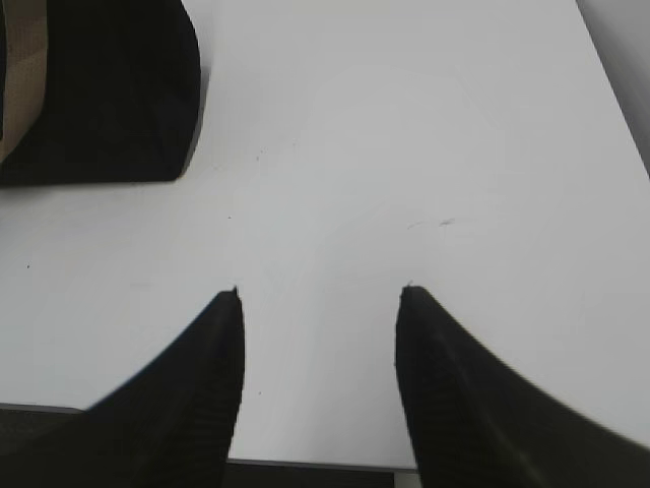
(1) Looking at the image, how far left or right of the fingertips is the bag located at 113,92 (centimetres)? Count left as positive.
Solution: 13.4
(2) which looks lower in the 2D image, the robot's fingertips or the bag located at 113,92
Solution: the robot's fingertips
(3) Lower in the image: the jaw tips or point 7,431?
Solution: point 7,431
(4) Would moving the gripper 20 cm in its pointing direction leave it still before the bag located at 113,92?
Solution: yes
